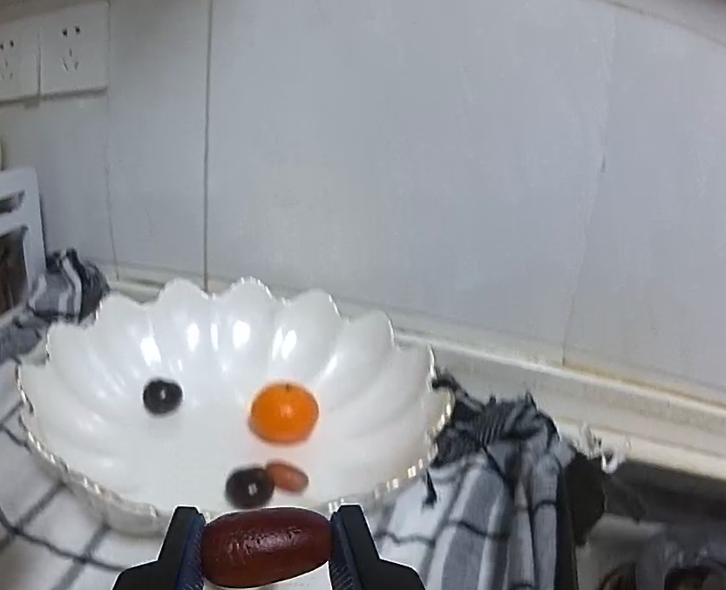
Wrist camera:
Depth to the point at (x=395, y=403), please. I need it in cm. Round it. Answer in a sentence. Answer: Relative to the camera, the point at (x=395, y=403) sits at a depth of 39 centimetres.
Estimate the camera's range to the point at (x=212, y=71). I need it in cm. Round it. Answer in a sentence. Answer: Relative to the camera, the point at (x=212, y=71) sits at a depth of 43 centimetres.
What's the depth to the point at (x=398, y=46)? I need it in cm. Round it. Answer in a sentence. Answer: Relative to the camera, the point at (x=398, y=46) sits at a depth of 40 centimetres.
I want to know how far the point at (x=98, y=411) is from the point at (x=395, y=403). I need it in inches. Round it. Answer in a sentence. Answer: The actual distance between the point at (x=98, y=411) and the point at (x=395, y=403) is close to 9 inches.
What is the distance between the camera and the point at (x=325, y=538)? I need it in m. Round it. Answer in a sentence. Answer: In camera coordinates, the point at (x=325, y=538) has a depth of 0.11 metres.
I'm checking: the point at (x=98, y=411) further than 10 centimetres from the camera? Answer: yep
